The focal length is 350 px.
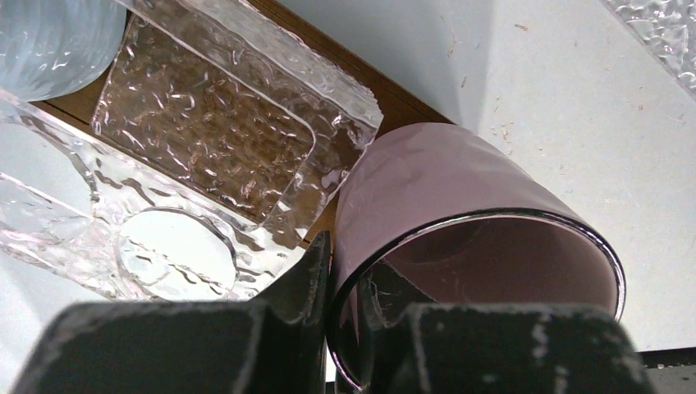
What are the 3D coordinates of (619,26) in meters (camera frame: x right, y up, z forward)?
(0.137, 0.087, 0.178)

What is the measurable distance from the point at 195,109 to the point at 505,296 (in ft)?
0.517

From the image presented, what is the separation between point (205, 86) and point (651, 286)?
311 mm

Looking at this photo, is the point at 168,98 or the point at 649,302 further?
the point at 649,302

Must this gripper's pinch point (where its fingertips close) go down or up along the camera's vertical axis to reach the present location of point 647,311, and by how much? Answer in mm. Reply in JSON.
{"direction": "down", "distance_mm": 64}

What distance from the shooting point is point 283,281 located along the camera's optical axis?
0.092m

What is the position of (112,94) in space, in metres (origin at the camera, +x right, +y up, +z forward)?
(-0.109, 0.047, 0.159)

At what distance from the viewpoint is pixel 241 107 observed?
0.160 m

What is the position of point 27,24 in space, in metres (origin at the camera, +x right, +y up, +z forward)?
(-0.098, 0.052, 0.106)

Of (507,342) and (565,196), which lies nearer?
(507,342)

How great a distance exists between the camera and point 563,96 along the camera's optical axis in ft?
0.631

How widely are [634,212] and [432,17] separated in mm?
176

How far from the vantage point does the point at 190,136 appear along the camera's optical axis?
165 mm

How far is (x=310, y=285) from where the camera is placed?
3.53 inches

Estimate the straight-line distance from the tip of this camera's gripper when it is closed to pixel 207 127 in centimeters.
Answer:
8.4

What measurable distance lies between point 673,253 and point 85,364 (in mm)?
315

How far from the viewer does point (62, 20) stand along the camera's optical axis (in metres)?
0.117

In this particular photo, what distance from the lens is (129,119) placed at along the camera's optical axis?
0.163 m

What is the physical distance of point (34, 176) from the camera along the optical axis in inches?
8.26

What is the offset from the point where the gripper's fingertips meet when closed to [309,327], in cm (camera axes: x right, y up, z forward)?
(-0.5, -0.4, -8.8)

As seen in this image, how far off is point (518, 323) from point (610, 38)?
0.211 m

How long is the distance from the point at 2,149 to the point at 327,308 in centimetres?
23.0

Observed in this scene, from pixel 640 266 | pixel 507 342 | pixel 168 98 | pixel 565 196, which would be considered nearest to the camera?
pixel 507 342

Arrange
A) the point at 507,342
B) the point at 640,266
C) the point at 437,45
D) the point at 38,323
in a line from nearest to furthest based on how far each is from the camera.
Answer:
the point at 507,342, the point at 437,45, the point at 640,266, the point at 38,323

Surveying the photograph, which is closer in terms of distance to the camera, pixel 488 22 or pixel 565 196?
pixel 488 22

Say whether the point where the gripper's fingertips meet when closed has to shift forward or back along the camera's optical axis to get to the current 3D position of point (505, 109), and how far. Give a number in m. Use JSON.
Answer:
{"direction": "forward", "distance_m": 0.046}

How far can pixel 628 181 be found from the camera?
21.3 cm
